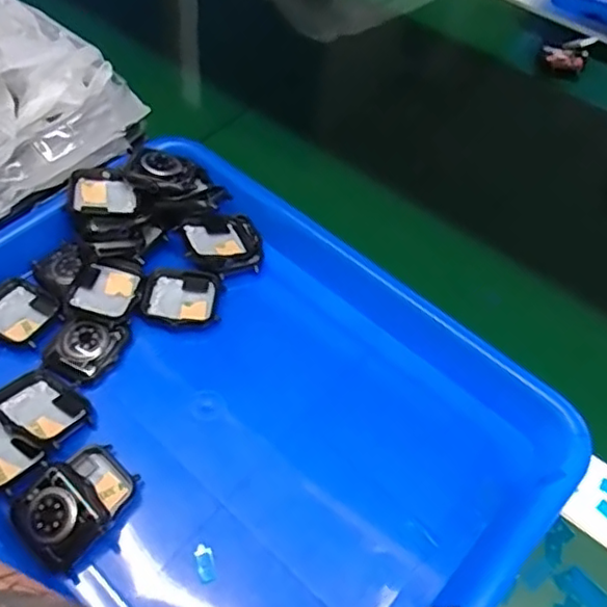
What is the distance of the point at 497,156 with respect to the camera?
5.157 ft

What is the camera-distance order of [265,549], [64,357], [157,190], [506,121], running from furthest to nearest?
[506,121]
[157,190]
[64,357]
[265,549]

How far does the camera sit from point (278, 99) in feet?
5.225

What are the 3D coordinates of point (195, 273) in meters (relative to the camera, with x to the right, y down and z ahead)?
(-0.066, -0.018, 0.383)

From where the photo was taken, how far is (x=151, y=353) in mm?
358

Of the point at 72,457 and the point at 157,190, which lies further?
the point at 157,190

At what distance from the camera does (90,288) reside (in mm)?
367

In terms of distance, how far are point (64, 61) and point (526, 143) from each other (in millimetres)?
1338

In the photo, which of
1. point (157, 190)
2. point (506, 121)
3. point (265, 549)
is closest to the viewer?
point (265, 549)

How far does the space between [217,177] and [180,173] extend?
0.030 metres

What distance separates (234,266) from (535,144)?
131.0 centimetres

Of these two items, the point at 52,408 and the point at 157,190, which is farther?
the point at 157,190

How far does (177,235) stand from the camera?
0.394 m

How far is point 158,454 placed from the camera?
0.325 meters

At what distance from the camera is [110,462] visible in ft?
1.045

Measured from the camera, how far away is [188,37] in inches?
38.63

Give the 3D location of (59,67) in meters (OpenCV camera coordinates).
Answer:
(-0.142, -0.137, 0.364)

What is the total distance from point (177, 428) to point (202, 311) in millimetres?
74

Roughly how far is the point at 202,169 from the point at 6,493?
22.4 centimetres

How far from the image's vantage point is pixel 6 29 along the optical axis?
1.302 feet

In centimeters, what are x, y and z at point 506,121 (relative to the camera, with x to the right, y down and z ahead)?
(49.2, -44.1, 151.5)

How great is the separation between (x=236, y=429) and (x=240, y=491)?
0.034 metres
